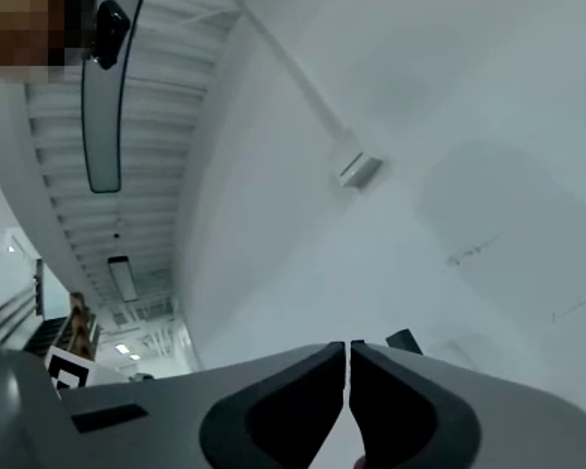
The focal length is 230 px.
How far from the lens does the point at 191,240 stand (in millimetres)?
1780

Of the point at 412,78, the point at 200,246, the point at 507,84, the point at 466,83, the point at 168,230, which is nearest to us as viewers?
the point at 507,84

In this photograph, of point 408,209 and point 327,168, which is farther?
point 327,168

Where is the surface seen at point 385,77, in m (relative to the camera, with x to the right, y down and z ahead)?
(0.171, -0.317, 0.366)

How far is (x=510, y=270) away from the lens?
235 mm

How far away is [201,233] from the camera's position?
149.7cm

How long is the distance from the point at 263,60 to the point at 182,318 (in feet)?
9.97

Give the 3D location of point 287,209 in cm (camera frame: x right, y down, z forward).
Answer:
(-1.9, -7.5, 67.8)

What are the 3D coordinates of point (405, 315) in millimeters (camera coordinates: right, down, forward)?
(213, 163, 393)

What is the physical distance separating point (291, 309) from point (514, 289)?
609 mm

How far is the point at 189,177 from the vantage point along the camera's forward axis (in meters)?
1.68

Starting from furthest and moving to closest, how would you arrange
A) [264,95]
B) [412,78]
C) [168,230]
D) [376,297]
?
[168,230]
[264,95]
[376,297]
[412,78]

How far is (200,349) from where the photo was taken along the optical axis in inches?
88.49

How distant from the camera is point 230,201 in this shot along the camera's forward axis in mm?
1038

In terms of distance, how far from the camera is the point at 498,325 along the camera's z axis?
0.25 meters

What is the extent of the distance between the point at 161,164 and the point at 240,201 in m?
1.19

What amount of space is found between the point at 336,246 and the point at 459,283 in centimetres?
28.5

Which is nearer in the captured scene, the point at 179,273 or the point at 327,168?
the point at 327,168

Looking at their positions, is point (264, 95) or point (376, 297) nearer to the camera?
point (376, 297)

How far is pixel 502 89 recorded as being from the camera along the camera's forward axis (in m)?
0.20

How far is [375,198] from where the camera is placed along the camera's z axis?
42.4 centimetres

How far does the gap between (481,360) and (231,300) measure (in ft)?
3.58

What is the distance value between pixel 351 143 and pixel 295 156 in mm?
245
